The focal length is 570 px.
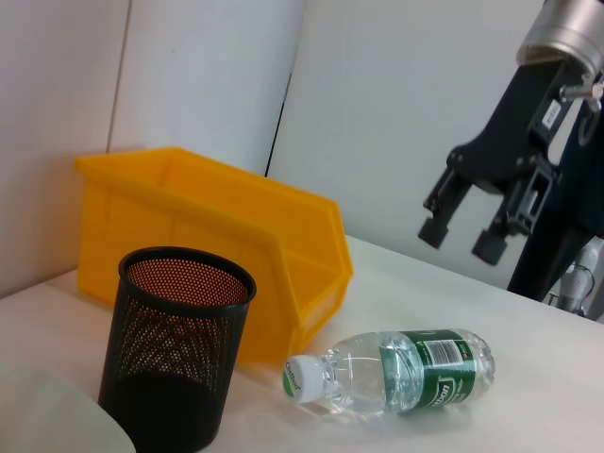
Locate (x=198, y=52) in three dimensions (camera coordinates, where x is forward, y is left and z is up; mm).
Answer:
(613, 103, 187)

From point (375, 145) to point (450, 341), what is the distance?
1.464 ft

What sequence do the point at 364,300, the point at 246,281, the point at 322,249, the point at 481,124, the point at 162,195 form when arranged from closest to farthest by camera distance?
the point at 246,281 < the point at 162,195 < the point at 322,249 < the point at 364,300 < the point at 481,124

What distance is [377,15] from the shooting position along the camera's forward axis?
80.0cm

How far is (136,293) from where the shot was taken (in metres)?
0.310

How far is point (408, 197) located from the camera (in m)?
0.844

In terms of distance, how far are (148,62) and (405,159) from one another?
1.379 feet

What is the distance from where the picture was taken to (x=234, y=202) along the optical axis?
0.556 m

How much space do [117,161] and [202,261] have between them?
6.85 inches

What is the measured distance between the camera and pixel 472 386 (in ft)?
1.476

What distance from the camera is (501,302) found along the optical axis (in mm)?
737

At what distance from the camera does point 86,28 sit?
454 mm

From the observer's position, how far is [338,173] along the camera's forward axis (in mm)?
873

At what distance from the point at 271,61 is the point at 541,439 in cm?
56.0

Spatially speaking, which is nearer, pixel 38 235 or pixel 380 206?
pixel 38 235

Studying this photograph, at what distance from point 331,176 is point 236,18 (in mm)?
297

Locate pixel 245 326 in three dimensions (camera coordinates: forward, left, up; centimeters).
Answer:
(43.6, 3.8, -7.4)

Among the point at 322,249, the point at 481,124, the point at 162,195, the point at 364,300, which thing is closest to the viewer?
the point at 162,195

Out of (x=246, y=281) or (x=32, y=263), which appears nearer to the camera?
(x=246, y=281)

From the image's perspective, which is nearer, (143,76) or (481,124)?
(143,76)

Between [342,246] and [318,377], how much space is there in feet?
0.538

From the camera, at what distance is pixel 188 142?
659 millimetres

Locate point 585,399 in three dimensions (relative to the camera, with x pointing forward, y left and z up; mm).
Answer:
(541, -271, -160)
